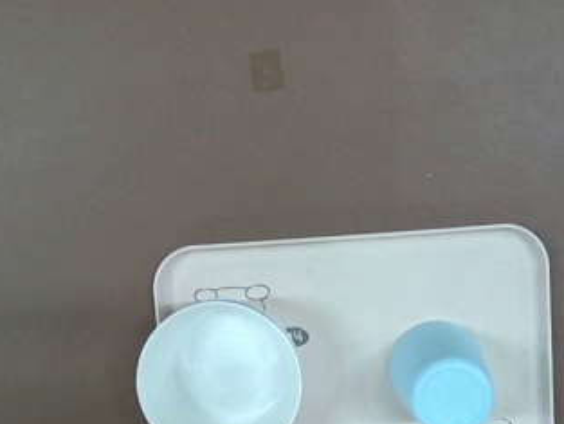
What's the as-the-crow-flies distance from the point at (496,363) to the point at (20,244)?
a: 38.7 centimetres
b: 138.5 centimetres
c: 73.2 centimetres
a
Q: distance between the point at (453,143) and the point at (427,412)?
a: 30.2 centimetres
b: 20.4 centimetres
b
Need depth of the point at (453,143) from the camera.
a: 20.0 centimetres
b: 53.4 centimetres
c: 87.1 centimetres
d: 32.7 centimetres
b
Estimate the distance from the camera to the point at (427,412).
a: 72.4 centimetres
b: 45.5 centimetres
b
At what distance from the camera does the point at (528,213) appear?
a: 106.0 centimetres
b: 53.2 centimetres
b
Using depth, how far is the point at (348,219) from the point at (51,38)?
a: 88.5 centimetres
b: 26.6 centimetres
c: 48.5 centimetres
b
